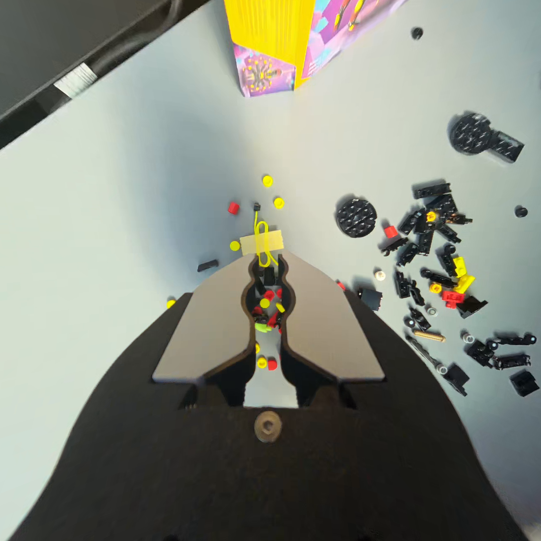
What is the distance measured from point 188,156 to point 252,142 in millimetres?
53

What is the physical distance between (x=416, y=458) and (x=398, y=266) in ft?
0.564

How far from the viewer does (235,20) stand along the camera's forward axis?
4.93 inches

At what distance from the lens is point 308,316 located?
0.083 m

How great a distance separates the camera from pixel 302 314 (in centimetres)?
8.4

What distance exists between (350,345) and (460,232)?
18.8 centimetres

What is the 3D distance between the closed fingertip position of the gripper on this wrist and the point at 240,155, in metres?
0.098

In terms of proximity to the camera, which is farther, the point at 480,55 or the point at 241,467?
the point at 480,55

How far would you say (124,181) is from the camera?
0.186 m

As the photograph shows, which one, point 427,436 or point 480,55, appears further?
point 480,55

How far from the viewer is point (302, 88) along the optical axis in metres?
0.184

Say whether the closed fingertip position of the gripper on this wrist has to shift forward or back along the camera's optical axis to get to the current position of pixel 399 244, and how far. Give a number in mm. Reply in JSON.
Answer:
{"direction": "forward", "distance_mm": 40}

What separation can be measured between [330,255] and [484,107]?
6.84 inches

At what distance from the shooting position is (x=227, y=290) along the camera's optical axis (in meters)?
0.095

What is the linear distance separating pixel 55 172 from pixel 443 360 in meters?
0.361

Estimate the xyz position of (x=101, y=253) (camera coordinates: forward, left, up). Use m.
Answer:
(0.188, 0.140, 0.014)

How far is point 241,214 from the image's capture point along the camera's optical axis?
189 millimetres

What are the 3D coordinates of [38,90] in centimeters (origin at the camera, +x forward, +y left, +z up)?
(18.1, 18.5, 14.4)

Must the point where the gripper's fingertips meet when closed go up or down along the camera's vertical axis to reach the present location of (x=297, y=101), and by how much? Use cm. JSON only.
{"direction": "up", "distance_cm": 12.8}

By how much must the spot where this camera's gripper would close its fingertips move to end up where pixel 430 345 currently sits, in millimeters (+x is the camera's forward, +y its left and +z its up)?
(52, -139, -74)

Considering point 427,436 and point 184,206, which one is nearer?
point 427,436

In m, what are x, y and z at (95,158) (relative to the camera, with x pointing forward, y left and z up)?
(0.185, 0.142, 0.091)

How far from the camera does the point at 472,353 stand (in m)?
0.192

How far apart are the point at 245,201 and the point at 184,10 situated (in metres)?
0.165

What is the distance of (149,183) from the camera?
0.186 metres
